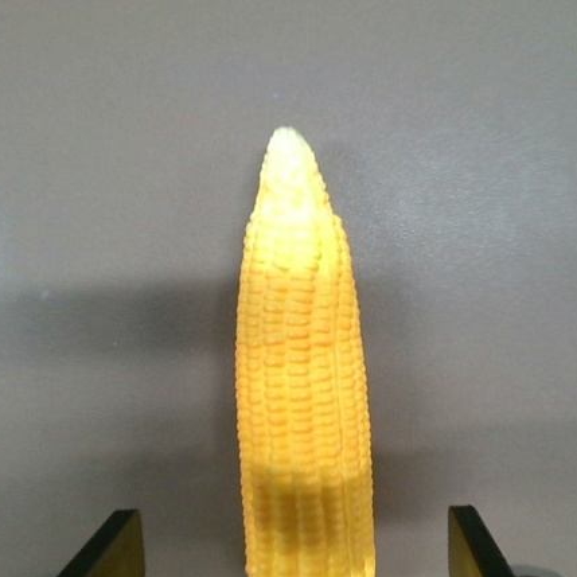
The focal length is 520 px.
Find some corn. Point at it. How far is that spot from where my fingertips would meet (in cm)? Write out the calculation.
Where the fingertips would meet: at (297, 514), depth: about 16.4 cm
Corn: at (299, 353), depth: about 16.7 cm
Forward = object depth - fingertip depth = 16.7 - 16.4 = 0.3 cm
Right of the fingertips: about 0.0 cm
Down from the fingertips: about -5.1 cm
Distance = sqrt(forward^2 + right^2 + down^2) = sqrt(0.3^2 + 0.0^2 + (-5.1)^2) = 5.1 cm
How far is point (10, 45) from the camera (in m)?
0.20
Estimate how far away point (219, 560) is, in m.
0.22
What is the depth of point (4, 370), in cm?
21.2
